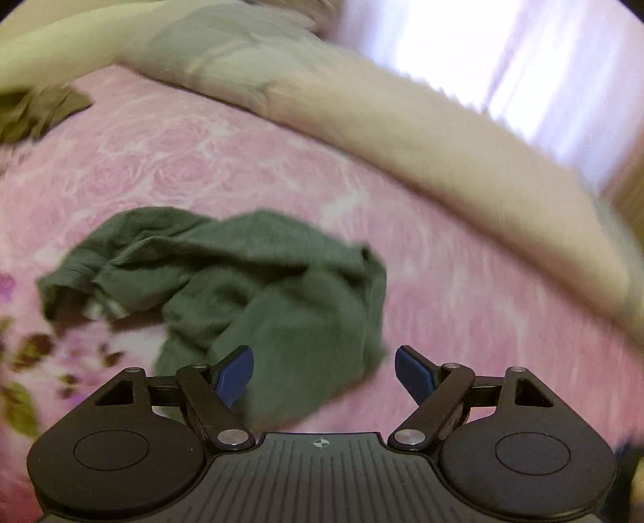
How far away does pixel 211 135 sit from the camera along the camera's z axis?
54.3 centimetres

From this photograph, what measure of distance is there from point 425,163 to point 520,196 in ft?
0.625

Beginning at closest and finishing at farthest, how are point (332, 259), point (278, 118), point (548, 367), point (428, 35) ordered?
point (332, 259) < point (548, 367) < point (278, 118) < point (428, 35)

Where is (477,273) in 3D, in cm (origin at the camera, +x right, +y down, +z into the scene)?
(24.9, 1.7, 43.9)

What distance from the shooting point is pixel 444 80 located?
121.5cm

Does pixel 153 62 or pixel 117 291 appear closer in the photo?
pixel 117 291

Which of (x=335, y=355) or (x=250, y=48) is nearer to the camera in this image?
(x=335, y=355)

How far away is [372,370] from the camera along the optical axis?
28.5 cm

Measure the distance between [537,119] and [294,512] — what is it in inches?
63.23

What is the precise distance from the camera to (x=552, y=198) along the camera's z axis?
51.5cm

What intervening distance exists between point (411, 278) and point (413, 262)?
1.29 inches

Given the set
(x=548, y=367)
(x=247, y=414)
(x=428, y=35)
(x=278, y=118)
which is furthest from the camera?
(x=428, y=35)

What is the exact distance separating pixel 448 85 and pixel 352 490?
1.622m

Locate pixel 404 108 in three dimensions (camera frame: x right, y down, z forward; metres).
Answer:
(0.180, -0.339, 0.587)

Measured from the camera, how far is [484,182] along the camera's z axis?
467 mm

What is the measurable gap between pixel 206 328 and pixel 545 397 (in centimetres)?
22.3

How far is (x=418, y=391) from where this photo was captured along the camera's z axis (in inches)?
3.88

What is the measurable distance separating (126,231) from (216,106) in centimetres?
54.1

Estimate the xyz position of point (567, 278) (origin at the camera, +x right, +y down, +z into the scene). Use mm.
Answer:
(445, 22, 412)

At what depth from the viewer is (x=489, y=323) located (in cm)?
37.2

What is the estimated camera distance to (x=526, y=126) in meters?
1.093

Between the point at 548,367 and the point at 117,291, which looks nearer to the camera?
the point at 117,291

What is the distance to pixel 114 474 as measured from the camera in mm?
36
